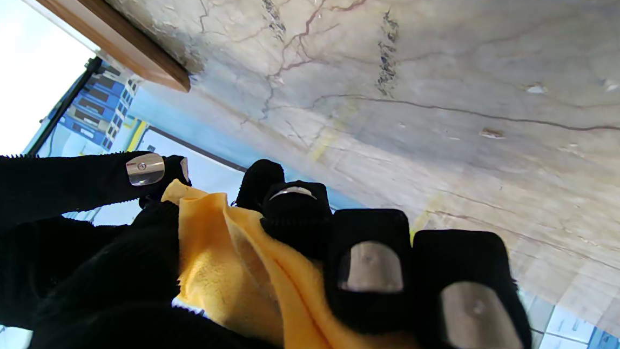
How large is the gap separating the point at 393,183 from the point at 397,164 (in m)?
0.050

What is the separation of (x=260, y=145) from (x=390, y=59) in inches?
16.51

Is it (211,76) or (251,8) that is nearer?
(251,8)

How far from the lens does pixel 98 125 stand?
32.82 inches

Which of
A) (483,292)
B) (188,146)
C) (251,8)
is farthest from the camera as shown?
(188,146)

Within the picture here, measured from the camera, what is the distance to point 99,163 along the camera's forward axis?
0.121 metres

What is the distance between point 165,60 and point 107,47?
0.637ft

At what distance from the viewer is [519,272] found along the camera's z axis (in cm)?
27.8

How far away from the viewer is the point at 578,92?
7.8 cm

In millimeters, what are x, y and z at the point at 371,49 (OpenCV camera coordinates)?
(23, -46, 113)

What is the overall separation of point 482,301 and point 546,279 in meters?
0.259

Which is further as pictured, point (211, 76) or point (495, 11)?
point (211, 76)

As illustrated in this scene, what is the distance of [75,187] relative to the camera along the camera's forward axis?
11.6cm

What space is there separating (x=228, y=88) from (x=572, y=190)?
10.55 inches

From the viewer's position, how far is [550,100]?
3.36 inches

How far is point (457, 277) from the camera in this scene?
0.064 meters

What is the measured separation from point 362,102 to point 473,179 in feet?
0.240

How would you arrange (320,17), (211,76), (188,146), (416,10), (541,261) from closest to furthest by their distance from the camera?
(416,10), (320,17), (541,261), (211,76), (188,146)

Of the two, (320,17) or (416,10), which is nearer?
(416,10)

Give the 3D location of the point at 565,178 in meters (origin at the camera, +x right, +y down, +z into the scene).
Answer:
(0.099, 0.001, 0.113)

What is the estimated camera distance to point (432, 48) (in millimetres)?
95

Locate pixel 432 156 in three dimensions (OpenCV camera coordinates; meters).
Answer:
(0.068, -0.010, 0.164)

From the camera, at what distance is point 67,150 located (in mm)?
843
